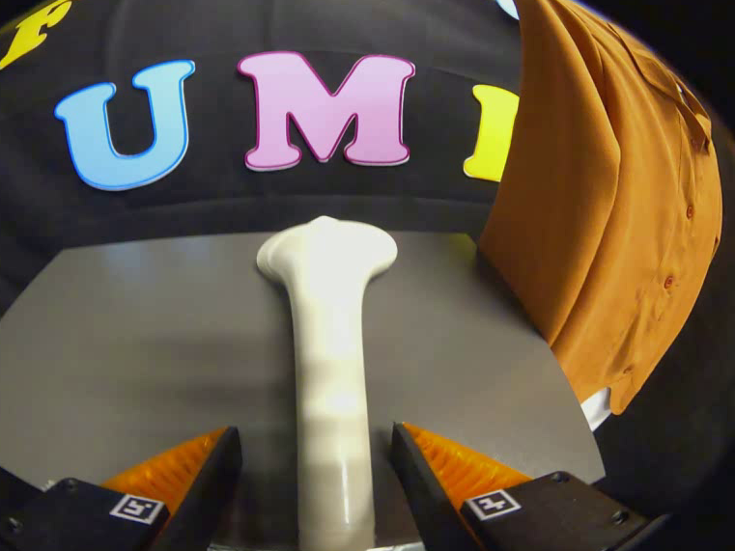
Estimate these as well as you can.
Relative to the camera, the grey table seen at (127, 348) sits at a depth of 0.177 metres.
Relative to the camera, pixel (521, 279) sits at a depth of 0.267 metres.
From the viewpoint of this photo, the white garment steamer seen at (329, 368) is 0.156 metres away.
The distance between the lens and pixel (110, 224) is 0.531 metres.
Taking depth into account, the grey table seen at (127, 348) and the white garment steamer seen at (329, 368) are 0.158 metres apart.
